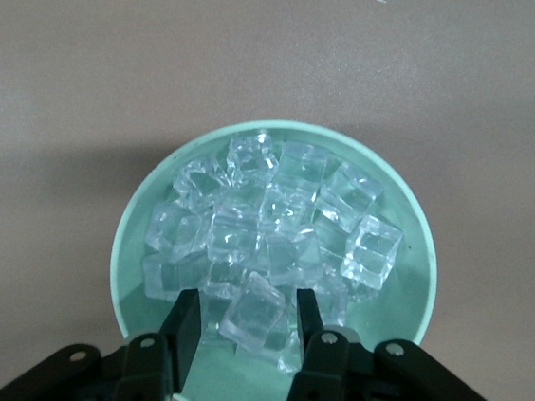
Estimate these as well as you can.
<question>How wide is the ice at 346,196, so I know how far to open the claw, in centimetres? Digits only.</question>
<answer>2.2</answer>
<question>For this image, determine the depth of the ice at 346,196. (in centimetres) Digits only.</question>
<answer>16.5</answer>
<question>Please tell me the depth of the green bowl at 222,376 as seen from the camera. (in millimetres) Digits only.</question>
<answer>171</answer>
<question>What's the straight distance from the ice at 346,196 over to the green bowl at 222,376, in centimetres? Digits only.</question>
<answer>10.3</answer>
